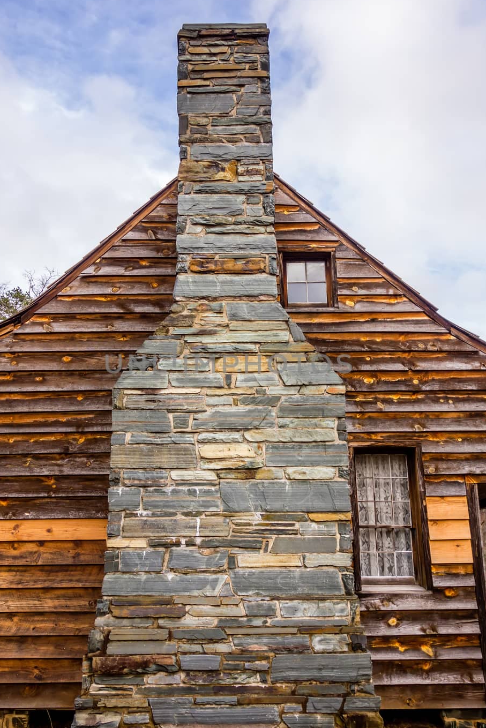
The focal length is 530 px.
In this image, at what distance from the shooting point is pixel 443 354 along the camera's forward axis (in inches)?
240

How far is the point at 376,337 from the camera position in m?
6.12

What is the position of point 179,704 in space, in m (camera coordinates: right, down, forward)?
(-0.48, 2.58, 4.01)

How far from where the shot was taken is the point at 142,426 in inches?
179

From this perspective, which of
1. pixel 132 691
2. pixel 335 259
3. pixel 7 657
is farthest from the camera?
pixel 335 259

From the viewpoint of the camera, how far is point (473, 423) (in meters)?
5.92

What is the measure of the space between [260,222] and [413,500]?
3.42m

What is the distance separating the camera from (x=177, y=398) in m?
4.63

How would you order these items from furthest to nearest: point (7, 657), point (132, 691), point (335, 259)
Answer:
1. point (335, 259)
2. point (7, 657)
3. point (132, 691)

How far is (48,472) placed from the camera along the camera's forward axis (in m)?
5.58

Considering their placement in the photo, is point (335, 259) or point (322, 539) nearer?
point (322, 539)

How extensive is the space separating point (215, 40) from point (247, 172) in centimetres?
159

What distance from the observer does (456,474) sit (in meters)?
5.82

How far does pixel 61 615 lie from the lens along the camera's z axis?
209 inches

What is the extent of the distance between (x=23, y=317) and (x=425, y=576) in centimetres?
522

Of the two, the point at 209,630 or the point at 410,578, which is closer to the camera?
the point at 209,630

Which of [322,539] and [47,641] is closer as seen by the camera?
[322,539]

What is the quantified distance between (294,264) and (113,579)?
4103mm

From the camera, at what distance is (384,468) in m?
5.99

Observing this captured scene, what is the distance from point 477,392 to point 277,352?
2645 mm

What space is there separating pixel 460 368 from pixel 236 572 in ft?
11.3

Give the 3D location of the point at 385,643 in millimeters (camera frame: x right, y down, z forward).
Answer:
(1428, 2801, 5369)

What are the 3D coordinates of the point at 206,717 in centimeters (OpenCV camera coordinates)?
(-28, 266, 399)
